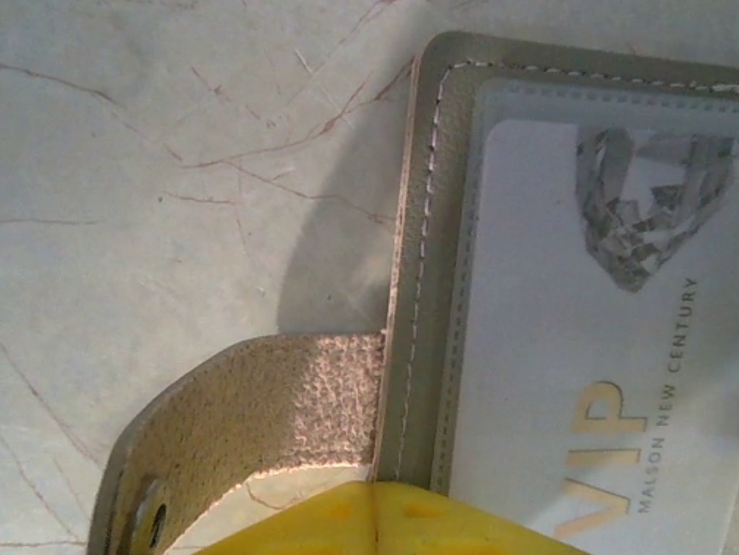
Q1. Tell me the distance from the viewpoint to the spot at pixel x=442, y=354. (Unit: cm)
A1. 8.0 centimetres from the camera.

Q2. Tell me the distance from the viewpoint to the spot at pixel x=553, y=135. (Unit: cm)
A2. 7.4 centimetres from the camera.

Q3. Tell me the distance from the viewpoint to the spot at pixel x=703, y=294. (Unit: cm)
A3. 8.1 centimetres from the camera.

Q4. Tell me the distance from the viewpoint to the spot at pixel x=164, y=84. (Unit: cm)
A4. 7.5 centimetres from the camera.

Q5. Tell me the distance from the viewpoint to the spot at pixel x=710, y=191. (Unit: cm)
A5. 7.8 centimetres from the camera.

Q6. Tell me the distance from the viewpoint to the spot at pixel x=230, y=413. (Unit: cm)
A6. 8.0 centimetres from the camera.

